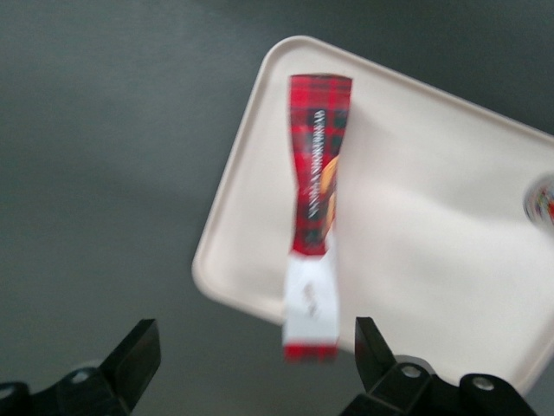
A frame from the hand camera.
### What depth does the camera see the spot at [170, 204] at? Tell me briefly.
The depth at the spot at [170, 204] is 34.7 centimeters.

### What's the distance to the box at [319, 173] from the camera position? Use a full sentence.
The estimated depth of the box at [319, 173] from the camera is 27.8 centimeters.

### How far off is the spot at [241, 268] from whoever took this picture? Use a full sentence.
From the lens, the spot at [241, 268] is about 35.3 centimeters away.

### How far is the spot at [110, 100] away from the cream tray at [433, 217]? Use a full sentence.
The spot at [110, 100] and the cream tray at [433, 217] sit about 33.7 centimeters from each other.

